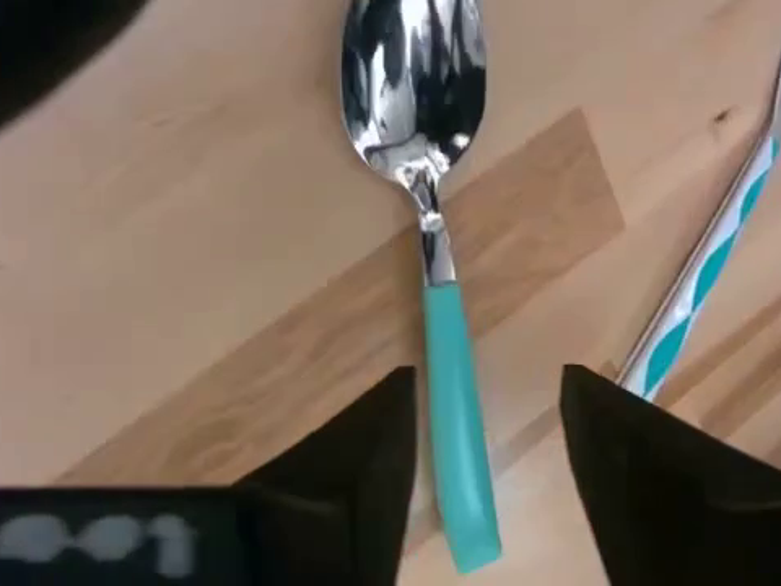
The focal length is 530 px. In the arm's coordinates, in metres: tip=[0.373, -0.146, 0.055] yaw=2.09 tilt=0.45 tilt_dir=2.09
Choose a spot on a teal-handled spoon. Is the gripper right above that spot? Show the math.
Teal-handled spoon: pixel (443, 326)
Spot straight below the gripper: (400, 305)
Error right in the image ≈ 0.008 m
Error up in the image ≈ -0.004 m
Image right, in the arm's axes = (cos(yaw), sin(yaw)) = (cos(2.09), sin(2.09)) = (-0.496, 0.868)
Image up, in the arm's axes = (-sin(yaw), cos(yaw)) = (-0.868, -0.496)
Move = error right × image right + error up × image up = 0.008 × (-0.496, 0.868) + (-0.004) × (-0.868, -0.496) = (0.000, 0.009) m
Goal = tip + move = (0.373, -0.146) + (0.000, 0.009) = (0.373, -0.137) m
Distance to move = √(0.000² + 0.009²) = 0.009 m
Lined up (within 0.02 m)? 0.009 < 0.02, so yes
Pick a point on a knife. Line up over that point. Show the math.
Knife: pixel (719, 259)
Spot straight below the gripper: (400, 305)
Error right in the image ≈ 0.119 m
Error up in the image ≈ 0.002 m
Image right, in the arm's axes = (cos(yaw), sin(yaw)) = (cos(2.09), sin(2.09)) = (-0.496, 0.868)
Image up, in the arm's axes = (-sin(yaw), cos(yaw)) = (-0.868, -0.496)
Move = error right × image right + error up × image up = 0.119 × (-0.496, 0.868) + 0.002 × (-0.868, -0.496) = (-0.061, 0.102) m
Goal = tip + move = (0.373, -0.146) + (-0.061, 0.102) = (0.312, -0.044) m
Distance to move = √((-0.061)² + 0.102²) = 0.119 m
Lined up already (within 0.02 m)? 0.119 ≥ 0.02, so no
